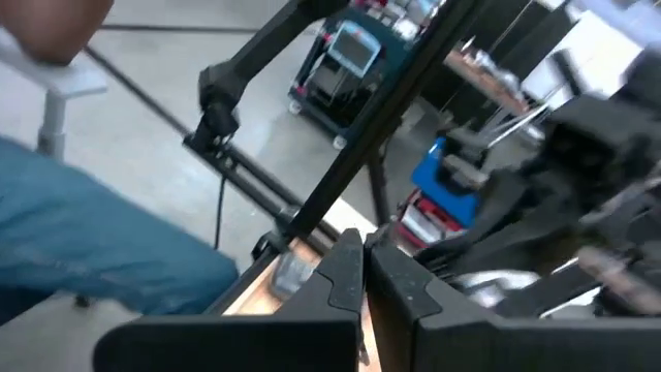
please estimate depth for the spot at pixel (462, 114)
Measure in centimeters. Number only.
300.2

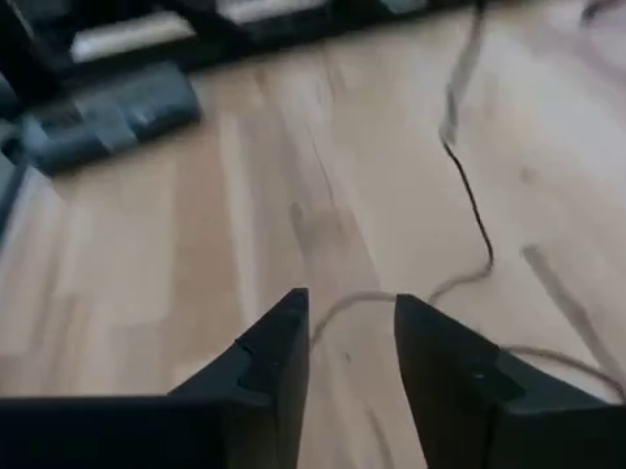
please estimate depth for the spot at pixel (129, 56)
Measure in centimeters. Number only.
48.5

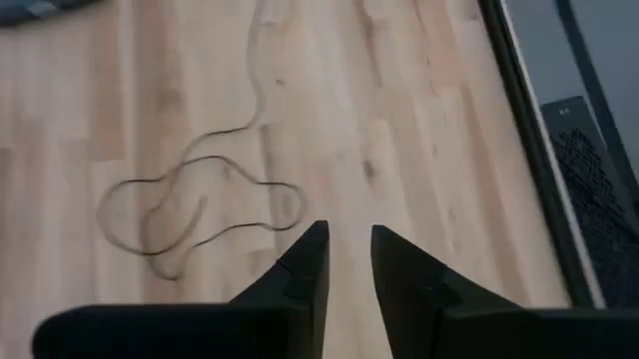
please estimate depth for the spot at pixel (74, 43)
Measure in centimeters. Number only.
45.0

